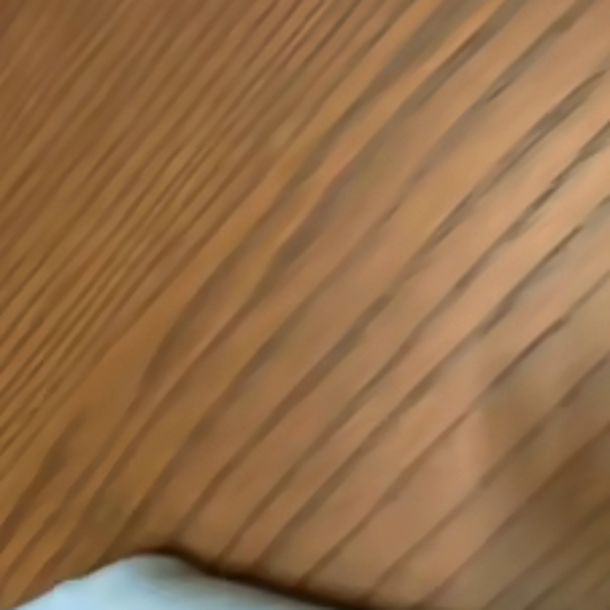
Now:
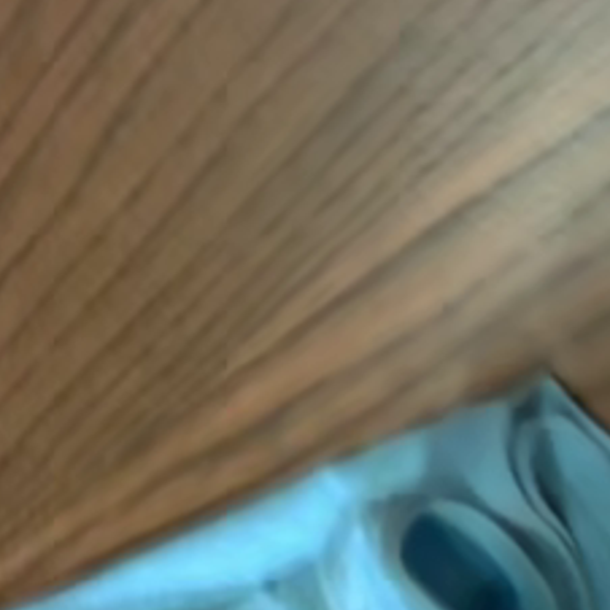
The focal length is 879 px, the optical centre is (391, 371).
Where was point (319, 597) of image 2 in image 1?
out of view
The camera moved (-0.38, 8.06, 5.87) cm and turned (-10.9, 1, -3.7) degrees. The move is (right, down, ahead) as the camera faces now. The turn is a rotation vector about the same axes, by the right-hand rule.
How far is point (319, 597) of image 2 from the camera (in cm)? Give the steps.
Same point in image 1: out of view, so can't triangulate
Depth by eye ≈ 17.3 cm
